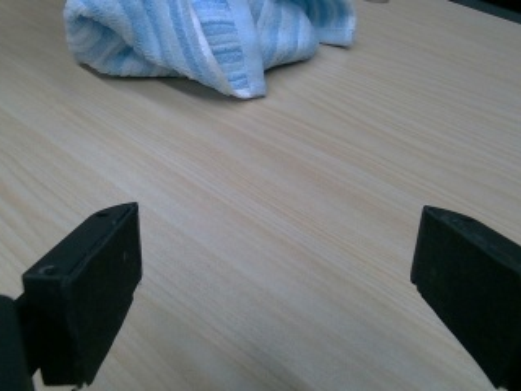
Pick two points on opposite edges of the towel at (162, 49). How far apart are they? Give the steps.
Actual size ~ 18.0 cm
Edge pixels: (70, 49), (315, 49)
Apparent size = 315 - 70 = 245 px
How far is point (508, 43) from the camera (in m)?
0.38
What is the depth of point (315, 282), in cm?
15.8
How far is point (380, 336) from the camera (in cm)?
14.5
